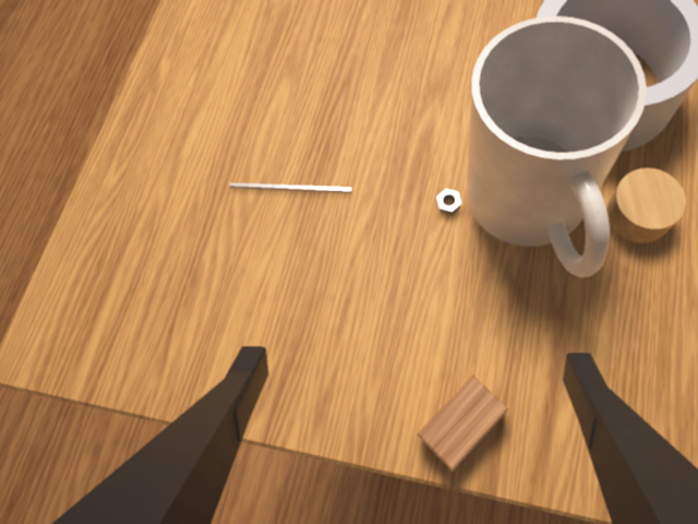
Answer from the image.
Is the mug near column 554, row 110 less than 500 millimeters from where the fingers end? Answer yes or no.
Yes.
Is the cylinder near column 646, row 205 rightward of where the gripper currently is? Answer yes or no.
Yes.
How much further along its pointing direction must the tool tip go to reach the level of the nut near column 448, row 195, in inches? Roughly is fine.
7 inches.
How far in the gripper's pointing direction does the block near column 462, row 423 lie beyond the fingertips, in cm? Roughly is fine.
7 centimeters.
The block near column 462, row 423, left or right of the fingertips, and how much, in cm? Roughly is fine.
Right: 2 centimeters.
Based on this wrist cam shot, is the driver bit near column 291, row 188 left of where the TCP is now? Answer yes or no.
Yes.
